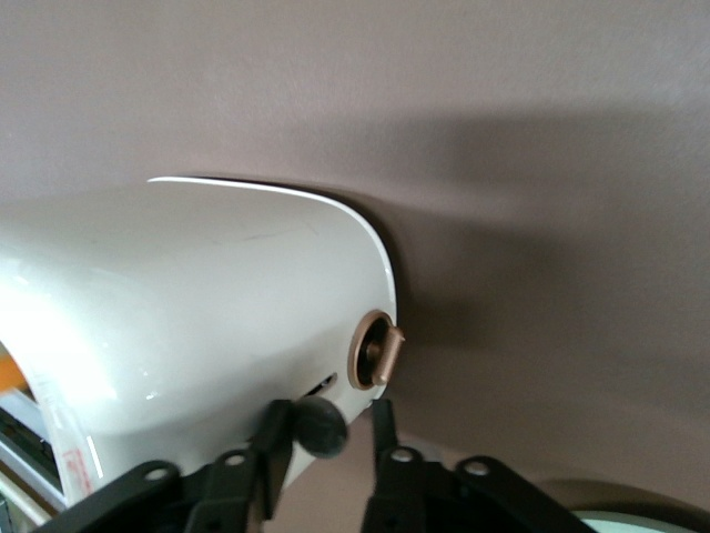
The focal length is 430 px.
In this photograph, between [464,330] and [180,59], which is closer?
[464,330]

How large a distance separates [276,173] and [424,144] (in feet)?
0.329

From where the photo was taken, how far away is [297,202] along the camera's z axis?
0.221 metres

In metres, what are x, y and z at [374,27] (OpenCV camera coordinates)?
(0.007, -0.121, 0.214)

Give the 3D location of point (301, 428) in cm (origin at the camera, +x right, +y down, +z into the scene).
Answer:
(-2.0, 5.4, 14.2)

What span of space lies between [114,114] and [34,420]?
0.253 meters

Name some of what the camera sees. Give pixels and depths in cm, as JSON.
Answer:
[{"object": "toaster button", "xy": [376, 353], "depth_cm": 20.3}]

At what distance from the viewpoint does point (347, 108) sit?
0.765ft

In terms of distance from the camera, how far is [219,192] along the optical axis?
0.741 feet

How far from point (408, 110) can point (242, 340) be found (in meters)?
0.144

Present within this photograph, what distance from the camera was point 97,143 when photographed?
0.357 m

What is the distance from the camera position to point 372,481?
304 mm

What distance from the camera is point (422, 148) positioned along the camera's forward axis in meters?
0.218

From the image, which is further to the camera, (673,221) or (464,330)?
(464,330)

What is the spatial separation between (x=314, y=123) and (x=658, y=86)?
0.164 m

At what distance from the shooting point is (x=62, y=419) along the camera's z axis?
0.116m

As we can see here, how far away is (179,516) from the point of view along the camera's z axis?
7.9 cm

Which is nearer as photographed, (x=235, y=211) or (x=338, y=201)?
(x=235, y=211)
